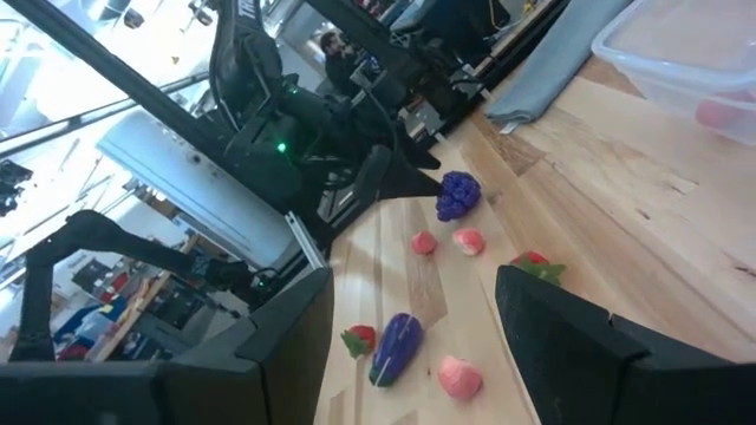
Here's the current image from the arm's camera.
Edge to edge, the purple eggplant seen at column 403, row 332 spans 3.4cm.
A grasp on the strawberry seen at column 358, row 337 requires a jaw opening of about 3.6cm.
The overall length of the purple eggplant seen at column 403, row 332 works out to 7.2cm.
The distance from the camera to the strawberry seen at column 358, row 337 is 43.0cm.
